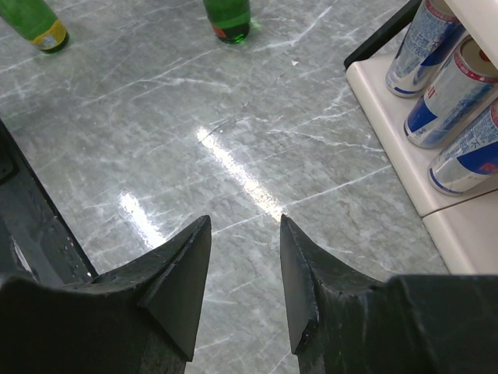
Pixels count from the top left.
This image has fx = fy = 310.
**Which of the silver can at (468, 161) or the green bottle at (229, 15) would a right-to-left scan of the image pass over first?
A: the green bottle
B: the silver can**
B

**The gripper is over the silver can at (468, 161) and must go to the green bottle at (229, 15). Which way across the image should it move, left or right?
A: left
B: right**
A

**If the image is revealed gradually from the bottom up, which of the silver can at (468, 161) or the green bottle at (229, 15) appears first?
A: the silver can
B: the green bottle**
A

**To stretch a string straight from the camera to one object, which needs the shorter string, the silver can at (468, 161) or the green bottle at (229, 15)?
A: the green bottle
B: the silver can**
B

**If a portrait-mode effect kept the foreground crisp and blurred the background, which of the silver can at (468, 161) or the green bottle at (229, 15) would end up blurrier?
A: the green bottle
B: the silver can**
A

